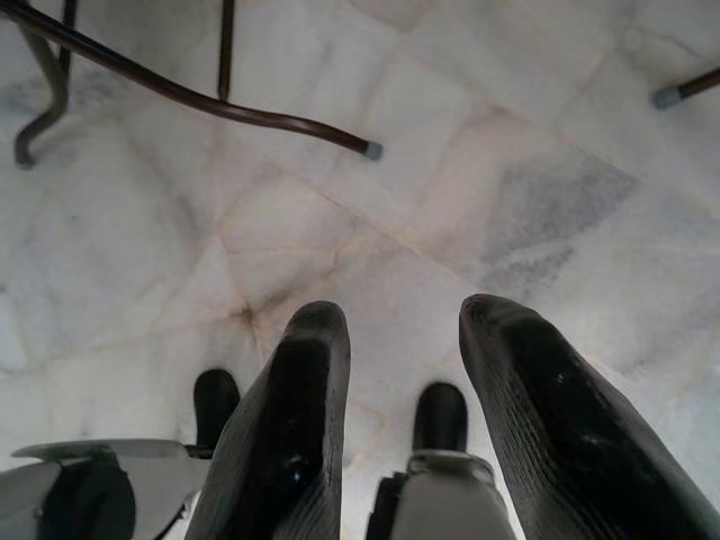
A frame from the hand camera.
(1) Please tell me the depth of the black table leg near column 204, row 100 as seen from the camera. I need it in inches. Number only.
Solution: 23.3
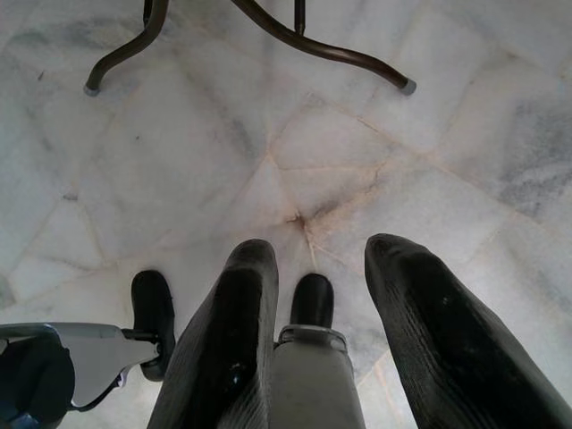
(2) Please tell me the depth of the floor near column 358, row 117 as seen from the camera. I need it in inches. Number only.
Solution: 26.7
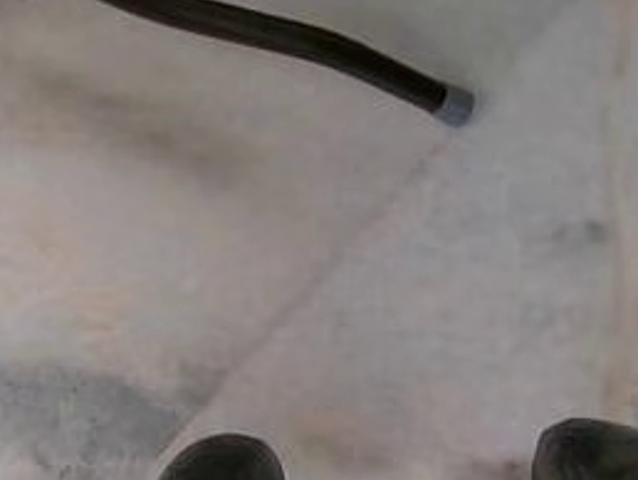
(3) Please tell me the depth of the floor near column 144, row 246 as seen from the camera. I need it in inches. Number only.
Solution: 27.6
